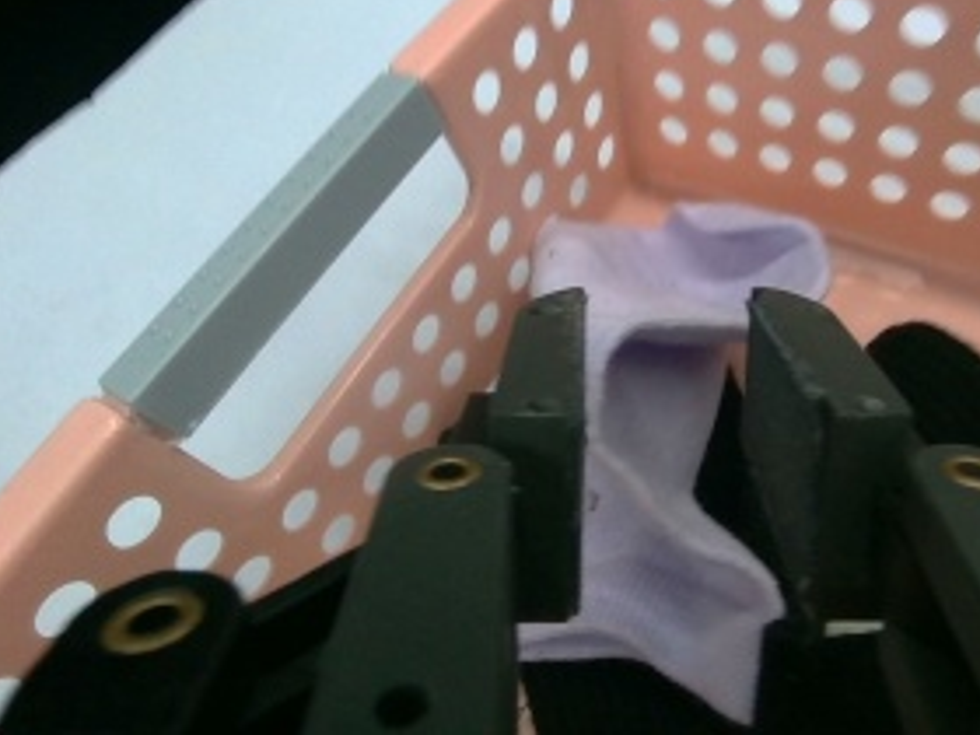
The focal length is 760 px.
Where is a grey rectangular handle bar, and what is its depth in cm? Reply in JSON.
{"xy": [267, 253], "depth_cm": 13.0}
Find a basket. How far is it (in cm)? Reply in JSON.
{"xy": [953, 106], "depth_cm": 16.1}
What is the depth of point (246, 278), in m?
0.128
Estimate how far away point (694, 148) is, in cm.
20.9
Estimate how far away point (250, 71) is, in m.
0.304
